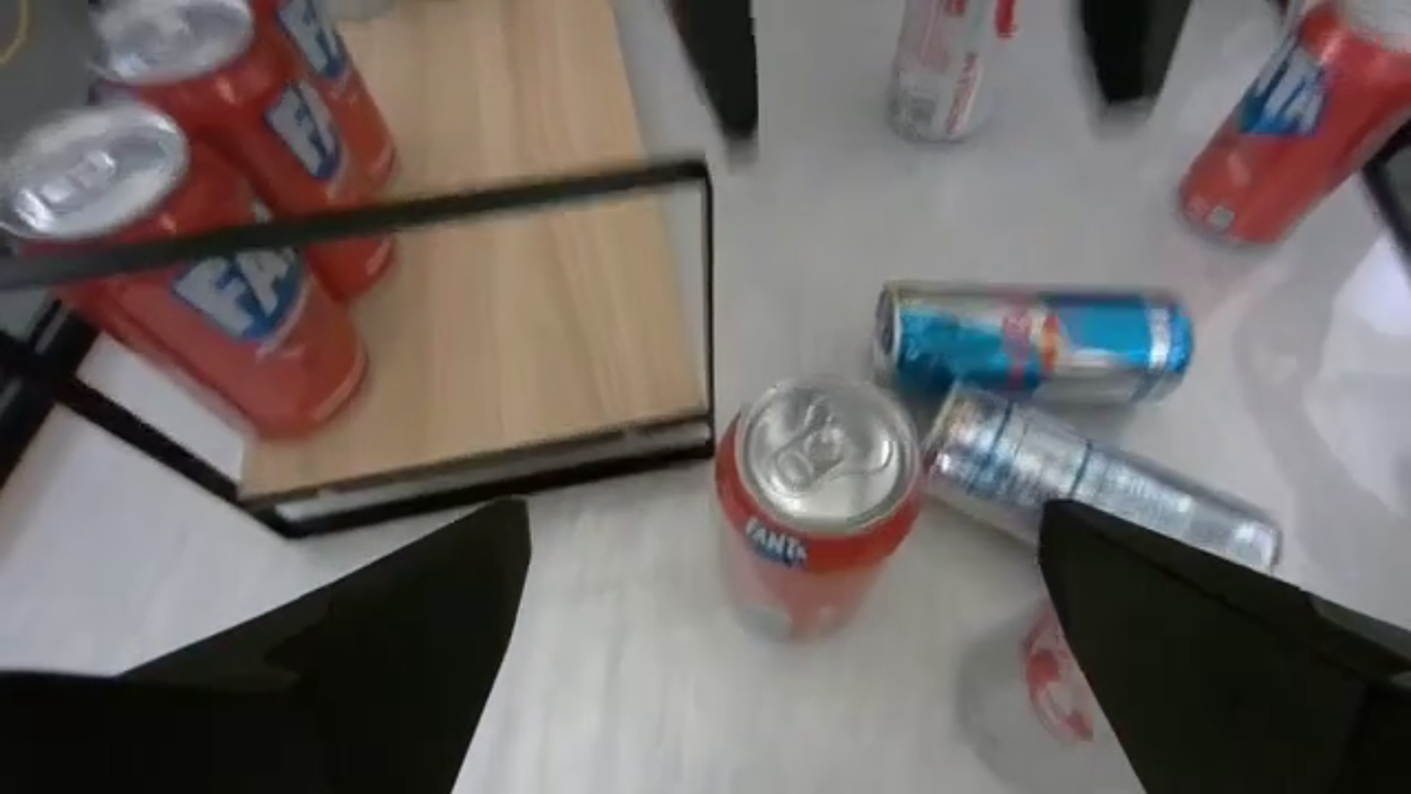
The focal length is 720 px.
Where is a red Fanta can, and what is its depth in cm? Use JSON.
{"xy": [1326, 106], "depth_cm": 33.1}
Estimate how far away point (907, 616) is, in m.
0.308
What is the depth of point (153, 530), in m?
0.329
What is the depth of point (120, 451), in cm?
34.9
